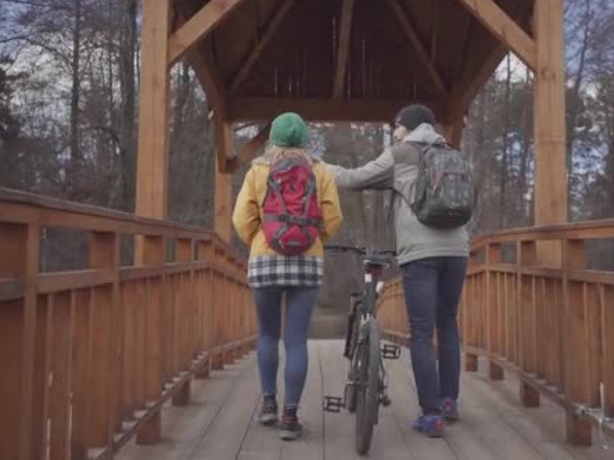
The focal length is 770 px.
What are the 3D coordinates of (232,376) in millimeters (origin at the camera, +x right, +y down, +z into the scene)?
(-580, 1136, 5985)

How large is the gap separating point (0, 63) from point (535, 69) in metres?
12.2

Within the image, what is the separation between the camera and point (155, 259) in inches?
152

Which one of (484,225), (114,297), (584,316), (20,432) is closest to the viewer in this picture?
(20,432)

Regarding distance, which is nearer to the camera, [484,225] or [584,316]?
[584,316]

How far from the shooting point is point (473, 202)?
3570mm

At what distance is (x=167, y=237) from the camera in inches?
158

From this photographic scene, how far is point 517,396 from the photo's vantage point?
492 centimetres

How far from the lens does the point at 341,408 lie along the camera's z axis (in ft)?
14.6

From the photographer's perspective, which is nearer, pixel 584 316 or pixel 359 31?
pixel 584 316

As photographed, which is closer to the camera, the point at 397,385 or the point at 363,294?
the point at 363,294

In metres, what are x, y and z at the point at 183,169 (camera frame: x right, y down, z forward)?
(-3.50, -1.71, 21.95)

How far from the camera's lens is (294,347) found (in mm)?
3733

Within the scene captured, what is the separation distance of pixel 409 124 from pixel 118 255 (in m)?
1.63

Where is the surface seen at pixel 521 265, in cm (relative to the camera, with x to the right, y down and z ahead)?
(130, 21, 459)

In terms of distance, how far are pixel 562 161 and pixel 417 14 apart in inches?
144

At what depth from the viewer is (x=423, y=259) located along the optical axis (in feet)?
12.0

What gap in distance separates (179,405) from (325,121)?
18.5 feet

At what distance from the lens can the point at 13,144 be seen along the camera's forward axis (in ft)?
50.0

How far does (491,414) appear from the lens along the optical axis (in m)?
4.35

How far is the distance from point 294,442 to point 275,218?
43.4 inches

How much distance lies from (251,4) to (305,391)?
14.7 ft

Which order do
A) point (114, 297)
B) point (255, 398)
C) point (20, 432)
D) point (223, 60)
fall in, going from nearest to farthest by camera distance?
1. point (20, 432)
2. point (114, 297)
3. point (255, 398)
4. point (223, 60)
